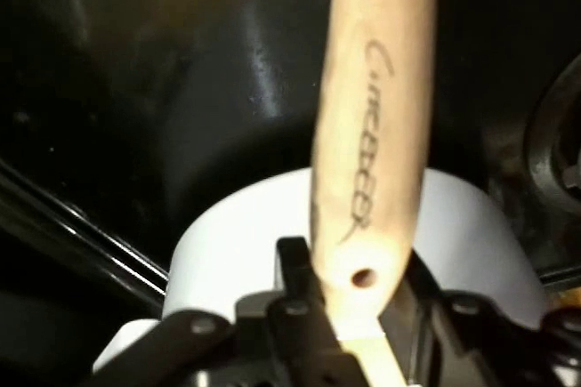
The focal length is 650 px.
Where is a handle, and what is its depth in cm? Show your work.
Position in the image: (374, 117)
Edge pixels: (319, 111), (429, 122)
Span in the image = sqrt((429 - 319)^2 + (122 - 111)^2) = 111 px
Actual span: about 2.4 cm
Depth = focal length * actual span / span in the image = 650 * 2.4 / 111 = 14.1 cm
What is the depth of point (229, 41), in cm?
29.8
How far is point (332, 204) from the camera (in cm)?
14.5
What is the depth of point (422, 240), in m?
0.32
